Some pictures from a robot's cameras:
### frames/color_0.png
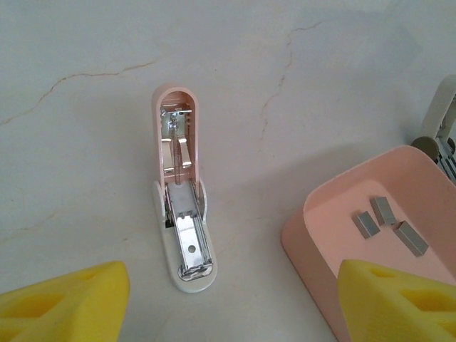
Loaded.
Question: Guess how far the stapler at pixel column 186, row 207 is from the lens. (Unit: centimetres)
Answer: 16.1 cm

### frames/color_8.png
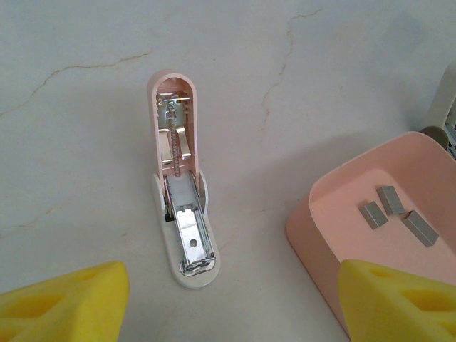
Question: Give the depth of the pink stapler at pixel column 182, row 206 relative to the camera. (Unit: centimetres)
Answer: 15.3 cm

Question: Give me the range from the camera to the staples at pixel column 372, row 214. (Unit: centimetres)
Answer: 19.9 cm

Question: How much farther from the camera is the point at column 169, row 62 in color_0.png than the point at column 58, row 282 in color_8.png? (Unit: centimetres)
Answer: 16.4 cm

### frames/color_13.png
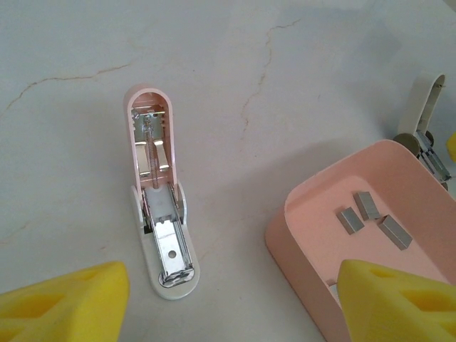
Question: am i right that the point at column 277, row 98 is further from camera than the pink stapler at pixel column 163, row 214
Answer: yes

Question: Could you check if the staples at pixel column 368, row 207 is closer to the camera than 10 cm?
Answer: no

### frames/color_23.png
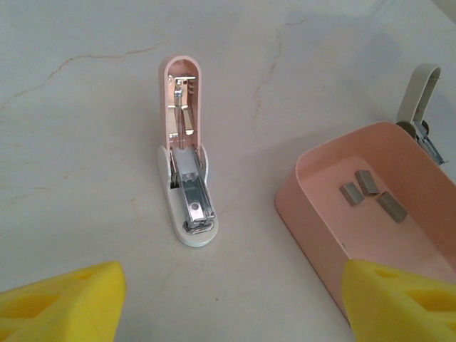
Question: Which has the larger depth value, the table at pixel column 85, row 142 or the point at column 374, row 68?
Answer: the point at column 374, row 68

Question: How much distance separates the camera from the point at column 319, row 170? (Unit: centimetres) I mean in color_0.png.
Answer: 22.8 cm

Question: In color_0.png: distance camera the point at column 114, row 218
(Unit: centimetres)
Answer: 16.6 cm

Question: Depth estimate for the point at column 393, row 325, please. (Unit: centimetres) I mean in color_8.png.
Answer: 6.4 cm

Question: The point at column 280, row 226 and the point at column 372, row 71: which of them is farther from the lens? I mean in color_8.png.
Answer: the point at column 372, row 71

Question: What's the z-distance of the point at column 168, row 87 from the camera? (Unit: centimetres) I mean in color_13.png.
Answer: 22.9 cm

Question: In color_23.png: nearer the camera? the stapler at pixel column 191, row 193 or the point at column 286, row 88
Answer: the stapler at pixel column 191, row 193

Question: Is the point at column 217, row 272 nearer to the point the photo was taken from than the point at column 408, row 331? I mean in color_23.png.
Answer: no

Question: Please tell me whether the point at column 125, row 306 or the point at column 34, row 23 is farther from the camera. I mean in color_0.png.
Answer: the point at column 34, row 23

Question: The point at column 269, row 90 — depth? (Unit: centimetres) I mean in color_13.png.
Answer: 26.4 cm

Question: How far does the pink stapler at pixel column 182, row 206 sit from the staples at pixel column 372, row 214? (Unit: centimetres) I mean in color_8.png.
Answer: 13.7 cm

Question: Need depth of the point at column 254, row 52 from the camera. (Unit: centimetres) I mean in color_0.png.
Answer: 28.0 cm

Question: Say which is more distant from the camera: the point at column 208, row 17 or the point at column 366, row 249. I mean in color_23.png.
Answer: the point at column 208, row 17

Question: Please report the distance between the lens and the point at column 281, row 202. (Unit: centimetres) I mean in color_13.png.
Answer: 20.5 cm

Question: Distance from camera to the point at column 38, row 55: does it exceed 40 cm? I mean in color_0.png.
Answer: no

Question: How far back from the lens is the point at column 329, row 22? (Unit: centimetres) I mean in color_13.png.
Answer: 36.7 cm

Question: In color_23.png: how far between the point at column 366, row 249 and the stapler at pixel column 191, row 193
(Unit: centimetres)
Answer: 14.1 cm

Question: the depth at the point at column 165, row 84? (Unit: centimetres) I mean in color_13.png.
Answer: 22.9 cm

